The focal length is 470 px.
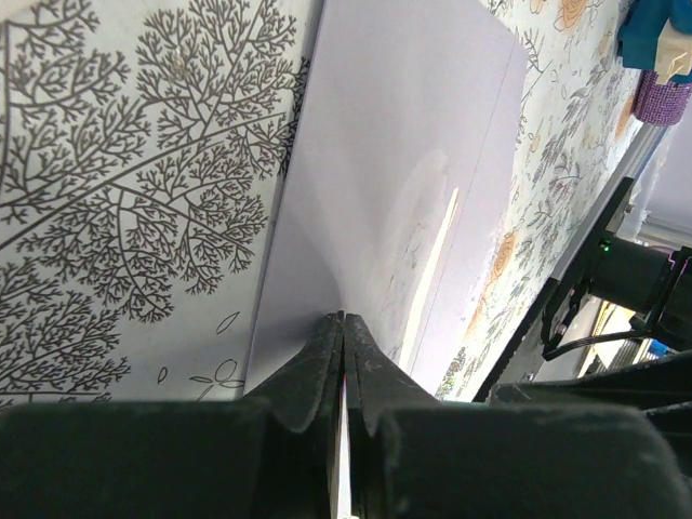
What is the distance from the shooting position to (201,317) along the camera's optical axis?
11.0 cm

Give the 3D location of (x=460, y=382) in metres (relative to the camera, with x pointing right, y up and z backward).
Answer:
(0.072, -0.078, -0.294)

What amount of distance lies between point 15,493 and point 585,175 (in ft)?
1.291

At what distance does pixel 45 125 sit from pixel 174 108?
0.022 metres

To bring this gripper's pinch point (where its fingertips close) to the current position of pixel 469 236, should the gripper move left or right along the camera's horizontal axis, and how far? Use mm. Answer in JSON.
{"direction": "right", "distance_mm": 59}

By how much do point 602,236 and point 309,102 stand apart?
0.423 m

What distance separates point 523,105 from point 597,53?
0.098 metres

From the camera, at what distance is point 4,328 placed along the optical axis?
0.254 ft

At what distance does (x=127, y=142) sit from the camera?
0.082 m

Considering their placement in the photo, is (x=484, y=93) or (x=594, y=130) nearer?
(x=484, y=93)

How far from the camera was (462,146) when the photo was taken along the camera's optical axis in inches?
7.09

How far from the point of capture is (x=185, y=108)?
0.088m

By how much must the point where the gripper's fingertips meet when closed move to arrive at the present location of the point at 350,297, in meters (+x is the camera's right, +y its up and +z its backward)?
(0.003, 0.007, -0.008)

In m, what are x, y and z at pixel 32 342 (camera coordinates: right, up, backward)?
(-0.055, -0.015, -0.082)

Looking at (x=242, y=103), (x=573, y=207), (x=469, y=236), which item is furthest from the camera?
(x=573, y=207)

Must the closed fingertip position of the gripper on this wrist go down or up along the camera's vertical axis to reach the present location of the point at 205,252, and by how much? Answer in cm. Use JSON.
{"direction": "up", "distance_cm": 2.2}

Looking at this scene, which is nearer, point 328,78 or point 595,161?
point 328,78

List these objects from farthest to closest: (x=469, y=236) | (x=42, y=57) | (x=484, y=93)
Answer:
1. (x=469, y=236)
2. (x=484, y=93)
3. (x=42, y=57)

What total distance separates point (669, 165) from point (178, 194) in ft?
2.570

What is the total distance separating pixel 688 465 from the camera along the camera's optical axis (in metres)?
0.127

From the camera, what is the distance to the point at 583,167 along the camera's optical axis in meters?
0.337

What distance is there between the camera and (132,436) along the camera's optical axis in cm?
3.2

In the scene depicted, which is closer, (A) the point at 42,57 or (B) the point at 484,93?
(A) the point at 42,57

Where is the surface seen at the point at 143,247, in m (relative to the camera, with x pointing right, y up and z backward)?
(-0.040, 0.002, -0.092)

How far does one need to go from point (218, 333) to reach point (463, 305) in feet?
0.527

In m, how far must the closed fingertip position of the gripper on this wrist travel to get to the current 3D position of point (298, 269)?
0.028

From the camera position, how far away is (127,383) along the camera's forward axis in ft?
0.329
